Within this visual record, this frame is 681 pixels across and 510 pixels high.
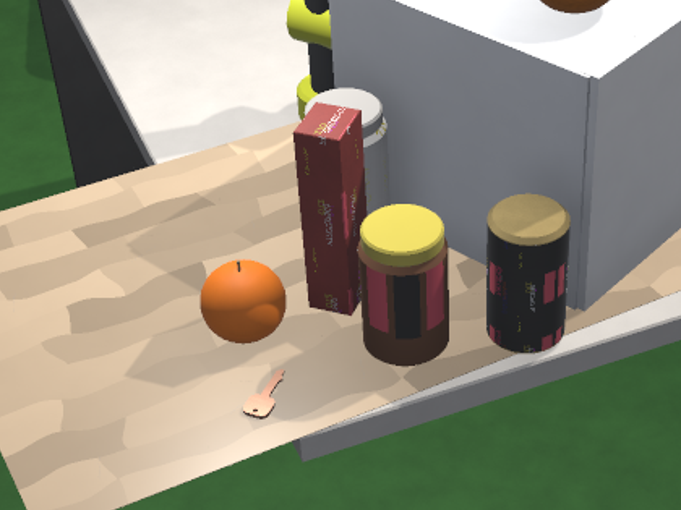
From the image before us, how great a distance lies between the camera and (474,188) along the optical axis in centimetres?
128.3

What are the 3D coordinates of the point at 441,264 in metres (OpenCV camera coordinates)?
(0.080, 0.008, 1.173)

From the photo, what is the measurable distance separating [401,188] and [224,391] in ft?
0.87

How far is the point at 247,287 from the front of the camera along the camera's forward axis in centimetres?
122.1

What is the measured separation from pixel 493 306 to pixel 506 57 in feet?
0.66

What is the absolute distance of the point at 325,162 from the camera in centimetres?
118.8

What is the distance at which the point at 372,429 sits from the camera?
119.5cm

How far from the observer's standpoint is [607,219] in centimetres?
123.0

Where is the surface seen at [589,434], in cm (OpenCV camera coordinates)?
(37.0, 26.8, 220.4)

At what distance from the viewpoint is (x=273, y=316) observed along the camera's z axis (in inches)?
48.47

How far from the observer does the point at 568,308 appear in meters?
1.27

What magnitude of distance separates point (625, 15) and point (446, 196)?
8.99 inches

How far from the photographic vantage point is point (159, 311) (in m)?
1.30

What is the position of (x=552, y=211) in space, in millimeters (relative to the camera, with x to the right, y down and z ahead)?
(168, -35, 1180)

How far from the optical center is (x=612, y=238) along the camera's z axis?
1252 mm
